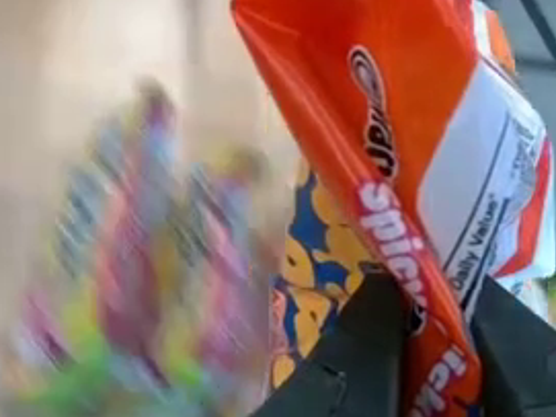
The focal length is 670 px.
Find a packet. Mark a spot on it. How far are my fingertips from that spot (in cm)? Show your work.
Where the fingertips would meet: pixel (398, 315), depth ≈ 10.9 cm
Packet: pixel (413, 124), depth ≈ 9.1 cm
Forward = object depth − fingertip depth = 9.1 − 10.9 = -1.8 cm
Right of the fingertips ≈ 0.0 cm
Down from the fingertips ≈ -2.9 cm
Distance = √(forward² + right² + down²) = √((-1.8)² + 0.0² + (-2.9)²) = 3.4 cm
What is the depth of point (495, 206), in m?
0.09
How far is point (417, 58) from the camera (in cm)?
9.2
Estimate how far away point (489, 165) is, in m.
0.09
